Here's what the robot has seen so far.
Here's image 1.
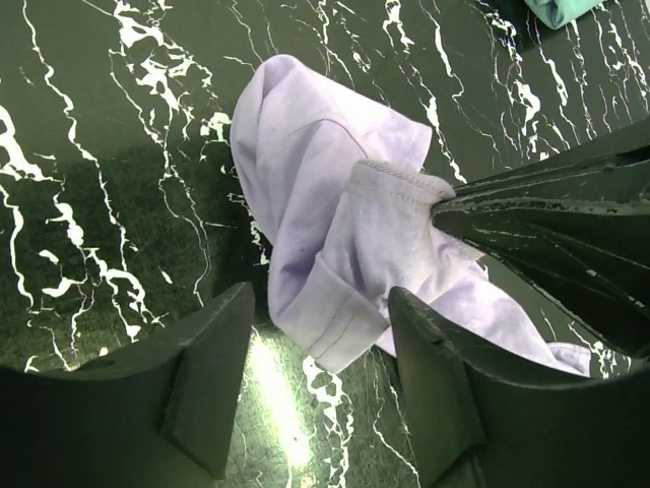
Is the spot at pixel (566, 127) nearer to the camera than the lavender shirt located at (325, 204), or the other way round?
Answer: the lavender shirt located at (325, 204)
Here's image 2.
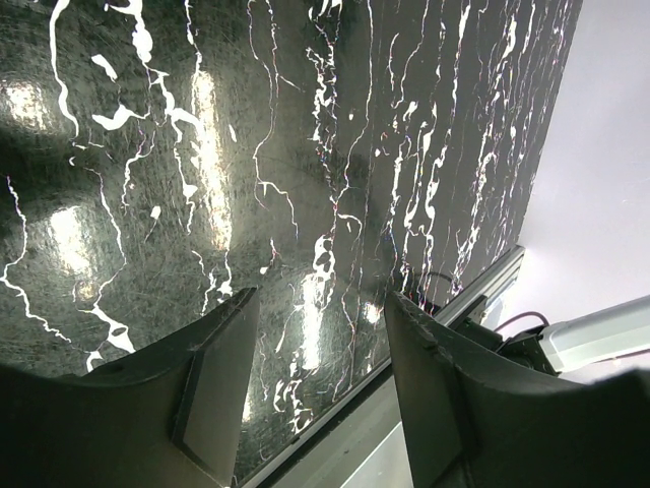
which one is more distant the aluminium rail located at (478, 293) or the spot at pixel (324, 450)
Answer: the aluminium rail located at (478, 293)
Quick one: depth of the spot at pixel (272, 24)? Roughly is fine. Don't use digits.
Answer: twenty-one centimetres
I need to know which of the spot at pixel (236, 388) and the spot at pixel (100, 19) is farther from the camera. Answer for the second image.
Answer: the spot at pixel (100, 19)
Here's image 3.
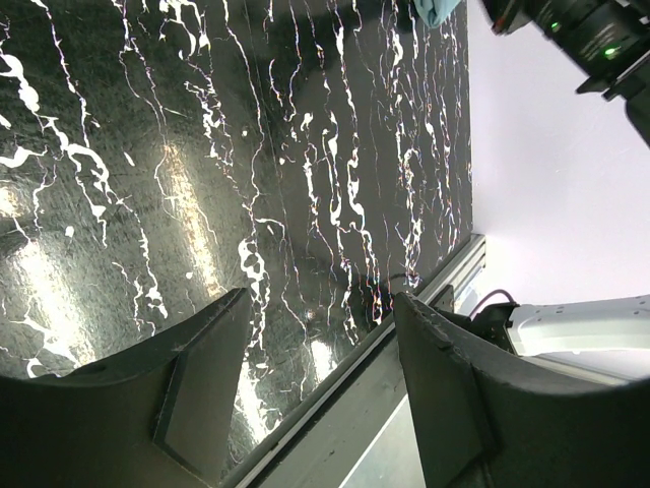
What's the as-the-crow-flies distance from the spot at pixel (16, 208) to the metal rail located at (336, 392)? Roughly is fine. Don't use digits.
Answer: thirty-nine centimetres
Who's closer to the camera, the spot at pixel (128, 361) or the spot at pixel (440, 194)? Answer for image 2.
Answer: the spot at pixel (128, 361)
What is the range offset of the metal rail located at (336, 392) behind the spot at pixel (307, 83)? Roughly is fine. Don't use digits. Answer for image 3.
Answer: ten centimetres
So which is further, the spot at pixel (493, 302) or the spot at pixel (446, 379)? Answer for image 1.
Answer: the spot at pixel (493, 302)
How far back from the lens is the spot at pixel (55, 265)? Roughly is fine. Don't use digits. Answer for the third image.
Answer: twenty-three centimetres
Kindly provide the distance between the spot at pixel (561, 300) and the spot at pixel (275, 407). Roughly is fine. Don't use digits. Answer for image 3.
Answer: seventy-two centimetres
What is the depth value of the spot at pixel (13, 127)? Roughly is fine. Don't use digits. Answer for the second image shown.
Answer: fifteen centimetres
